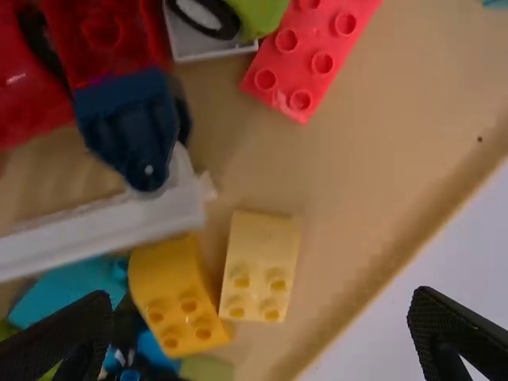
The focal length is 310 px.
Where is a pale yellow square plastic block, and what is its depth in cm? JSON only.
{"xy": [263, 246], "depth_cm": 14.0}
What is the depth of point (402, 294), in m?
0.176
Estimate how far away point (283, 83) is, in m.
0.124
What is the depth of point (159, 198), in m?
0.108
